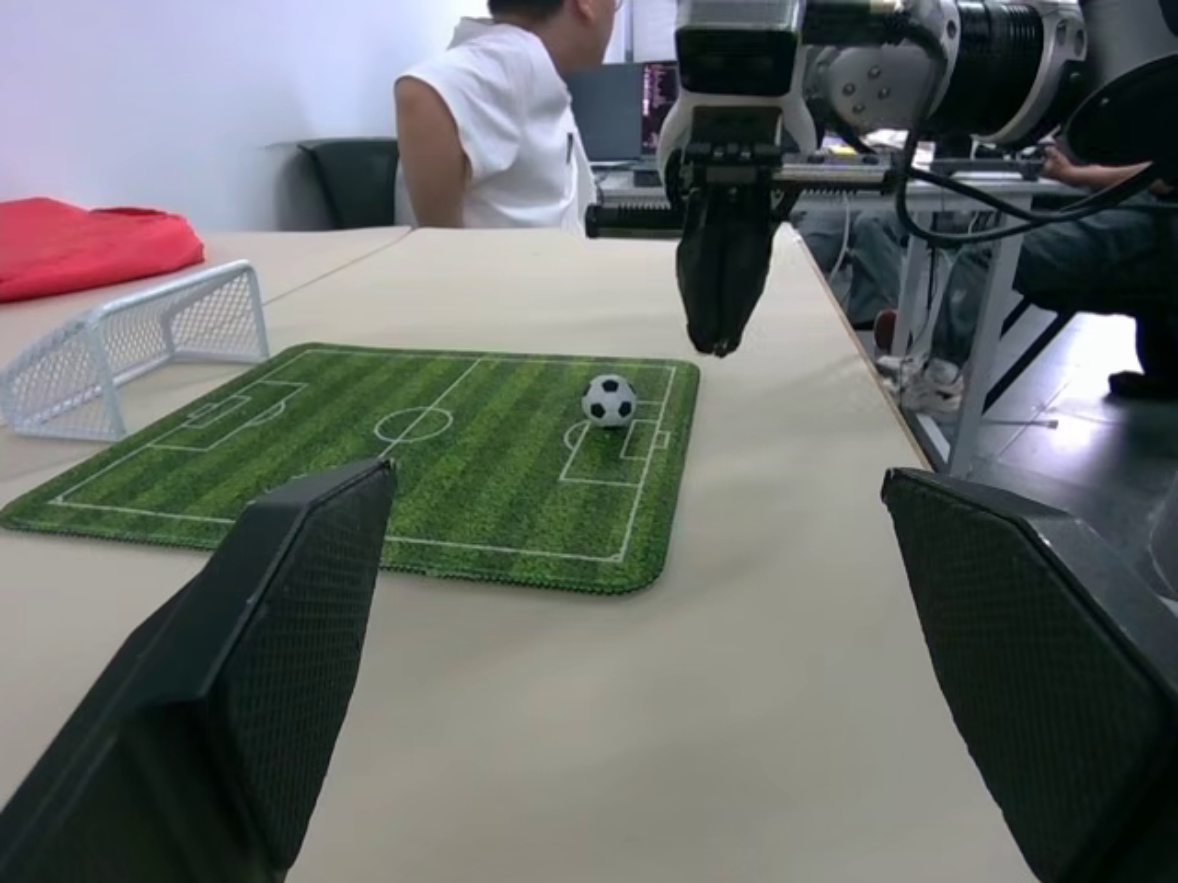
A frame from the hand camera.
Input: Looking at the soccer ball, how wide is it? (in mm)
Output: 22mm.
Input: What's the z-distance of the soccer ball from the camera? (in mm)
Output: 301mm.
